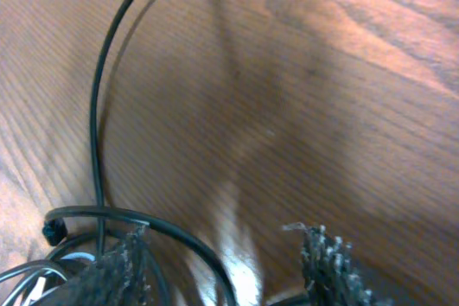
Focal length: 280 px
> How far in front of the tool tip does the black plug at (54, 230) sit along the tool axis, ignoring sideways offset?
Looks like 6.2cm.
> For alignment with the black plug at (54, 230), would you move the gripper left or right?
Pretty sure it's left.
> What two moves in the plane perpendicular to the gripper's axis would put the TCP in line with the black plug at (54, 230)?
Move 9.9cm to the left and 4.1cm down.
